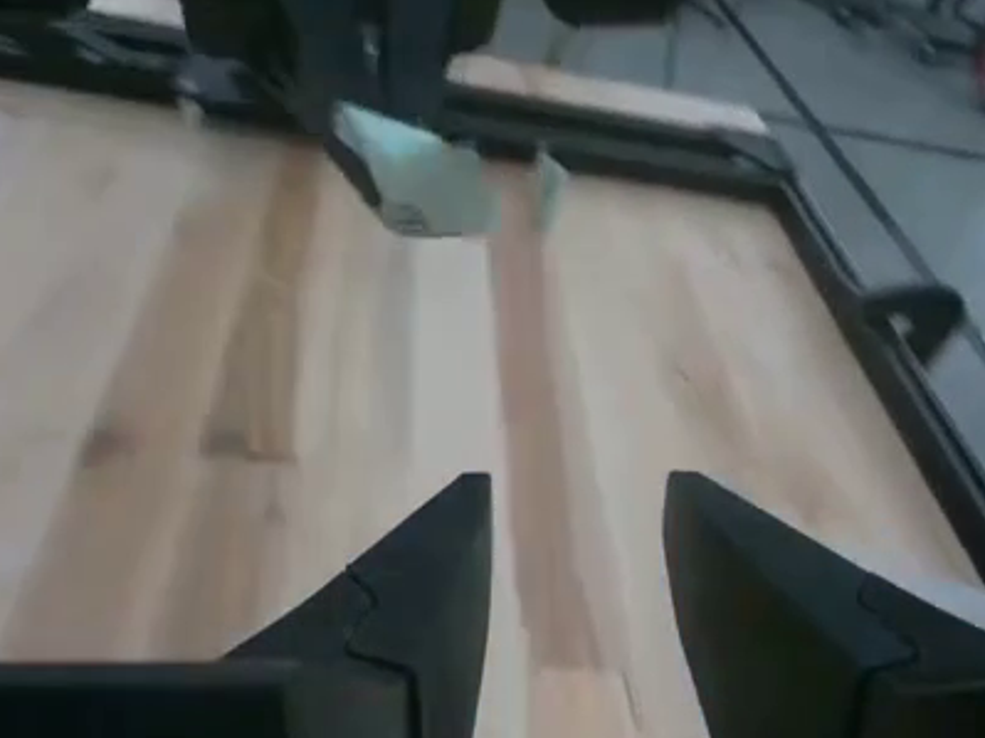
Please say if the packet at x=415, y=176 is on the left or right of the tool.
left
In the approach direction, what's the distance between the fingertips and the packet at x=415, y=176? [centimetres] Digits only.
4.9
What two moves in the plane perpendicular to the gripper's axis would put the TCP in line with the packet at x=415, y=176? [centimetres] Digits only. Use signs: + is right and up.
[-2.6, 3.7]
